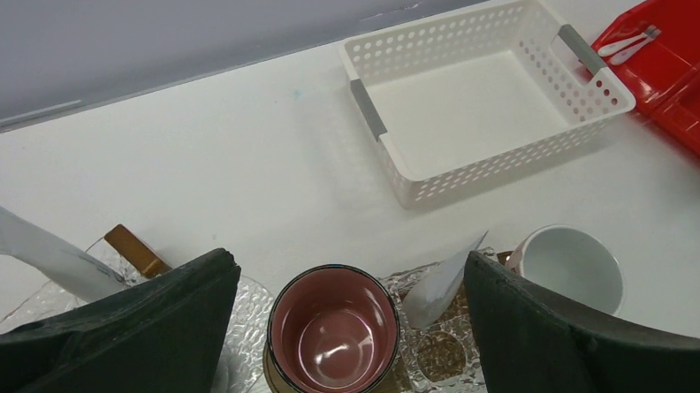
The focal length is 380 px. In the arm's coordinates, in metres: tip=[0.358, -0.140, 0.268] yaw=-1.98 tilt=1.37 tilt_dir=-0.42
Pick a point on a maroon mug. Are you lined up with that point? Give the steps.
Maroon mug: pixel (334, 336)
Spot straight below the gripper: (347, 345)
Offset right in the picture: about -0.013 m
Offset up in the picture: about 0.007 m
Picture right, in the arm's axes = (cos(yaw), sin(yaw)) = (cos(-1.98), sin(-1.98)) = (-0.398, -0.917)
Picture up, in the arm's axes = (-sin(yaw), cos(yaw)) = (0.917, -0.398)
Move = offset right * picture right + offset up * picture up = -0.013 * (-0.398, -0.917) + 0.007 * (0.917, -0.398) = (0.012, 0.009) m
New position = tip + move = (0.358, -0.140) + (0.012, 0.009) = (0.370, -0.131) m
Length of the move = sqrt(0.012^2 + 0.009^2) = 0.015 m
Lined up (within 0.02 m)? 0.015 < 0.02, so yes
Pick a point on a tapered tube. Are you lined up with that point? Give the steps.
Tapered tube: pixel (441, 283)
Spot straight below the gripper: (347, 345)
Offset right in the picture: about 0.057 m
Offset up in the picture: about 0.016 m
Picture right, in the arm's axes = (cos(yaw), sin(yaw)) = (cos(-1.98), sin(-1.98)) = (-0.398, -0.917)
Picture up, in the arm's axes = (-sin(yaw), cos(yaw)) = (0.917, -0.398)
Move = offset right * picture right + offset up * picture up = 0.057 * (-0.398, -0.917) + 0.016 * (0.917, -0.398) = (-0.008, -0.059) m
New position = tip + move = (0.358, -0.140) + (-0.008, -0.059) = (0.350, -0.199) m
Length of the move = sqrt((-0.008)^2 + (-0.059)^2) = 0.060 m
Lined up (within 0.02 m)? 0.060 >= 0.02, so no
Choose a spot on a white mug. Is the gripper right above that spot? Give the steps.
White mug: pixel (567, 267)
Spot straight below the gripper: (347, 345)
Offset right in the picture: about 0.186 m
Offset up in the picture: about 0.056 m
Picture right, in the arm's axes = (cos(yaw), sin(yaw)) = (cos(-1.98), sin(-1.98)) = (-0.398, -0.917)
Picture up, in the arm's axes = (-sin(yaw), cos(yaw)) = (0.917, -0.398)
Move = offset right * picture right + offset up * picture up = 0.186 * (-0.398, -0.917) + 0.056 * (0.917, -0.398) = (-0.023, -0.193) m
New position = tip + move = (0.358, -0.140) + (-0.023, -0.193) = (0.335, -0.333) m
Length of the move = sqrt((-0.023)^2 + (-0.193)^2) = 0.194 m
Lined up (within 0.02 m)? 0.194 >= 0.02, so no
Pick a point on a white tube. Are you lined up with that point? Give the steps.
White tube: pixel (42, 249)
Spot straight below the gripper: (347, 345)
Offset right in the picture: about -0.203 m
Offset up in the picture: about 0.038 m
Picture right, in the arm's axes = (cos(yaw), sin(yaw)) = (cos(-1.98), sin(-1.98)) = (-0.398, -0.917)
Picture up, in the arm's axes = (-sin(yaw), cos(yaw)) = (0.917, -0.398)
Move = offset right * picture right + offset up * picture up = -0.203 * (-0.398, -0.917) + 0.038 * (0.917, -0.398) = (0.116, 0.171) m
New position = tip + move = (0.358, -0.140) + (0.116, 0.171) = (0.474, 0.031) m
Length of the move = sqrt(0.116^2 + 0.171^2) = 0.207 m
Lined up (within 0.02 m)? 0.207 >= 0.02, so no
